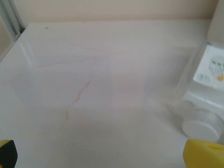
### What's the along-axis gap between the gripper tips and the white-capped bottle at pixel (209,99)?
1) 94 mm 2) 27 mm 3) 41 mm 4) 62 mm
1

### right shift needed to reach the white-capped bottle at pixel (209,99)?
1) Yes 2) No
1

